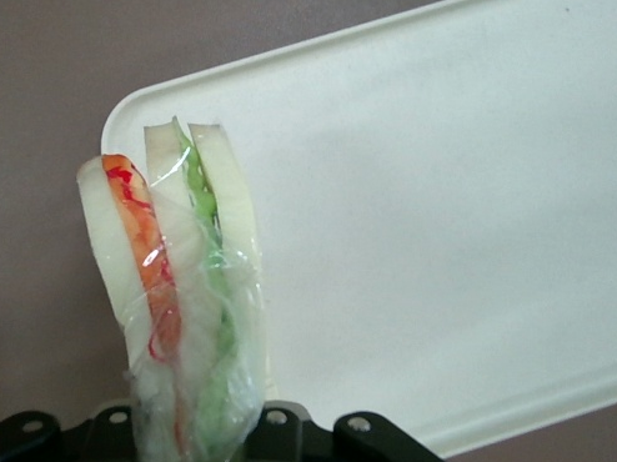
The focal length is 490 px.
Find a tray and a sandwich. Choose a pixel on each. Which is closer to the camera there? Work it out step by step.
Tray: pixel (442, 219), depth: about 29.7 cm
Sandwich: pixel (175, 294), depth: about 12.9 cm
Depths: 12.9 < 29.7
Closer: sandwich
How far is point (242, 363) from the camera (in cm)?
11.8
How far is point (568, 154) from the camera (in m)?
0.298
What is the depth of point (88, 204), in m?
0.148
